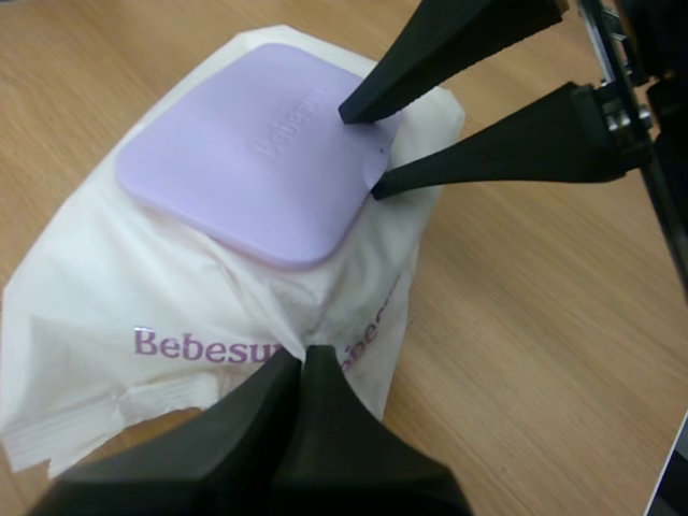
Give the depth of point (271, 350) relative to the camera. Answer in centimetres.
It's about 14.4 cm away.
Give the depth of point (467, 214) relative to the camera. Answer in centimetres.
It's about 24.9 cm away.
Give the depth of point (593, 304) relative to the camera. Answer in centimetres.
It's about 23.0 cm away.
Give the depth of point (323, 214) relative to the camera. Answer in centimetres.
It's about 14.4 cm away.
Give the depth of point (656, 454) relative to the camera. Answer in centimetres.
It's about 18.8 cm away.
